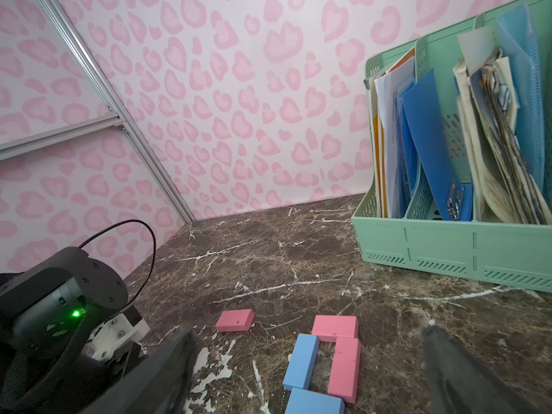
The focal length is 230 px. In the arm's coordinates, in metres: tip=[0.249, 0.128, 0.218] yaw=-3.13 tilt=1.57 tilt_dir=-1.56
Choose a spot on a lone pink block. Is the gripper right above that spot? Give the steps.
Lone pink block: at (234, 319)
Spot straight below the gripper: below the picture
Offset right in the picture ~ -0.199 m
Offset up in the picture ~ 0.206 m
Picture right, in the arm's axes = (cos(yaw), sin(yaw)) = (cos(-3.13), sin(-3.13)) = (-1.000, -0.012)
Picture up, in the arm's axes = (-sin(yaw), cos(yaw)) = (0.012, -1.000)
Move = offset right * picture right + offset up * picture up = -0.199 * (-1.000, -0.012) + 0.206 * (0.012, -1.000) = (0.201, -0.204) m
New position = tip + move = (0.249, 0.128) + (0.201, -0.204) = (0.450, -0.076) m
Distance to move = sqrt(0.201**2 + (-0.204)**2) = 0.286 m
Lined up (within 0.02 m)? 0.286 >= 0.02, so no
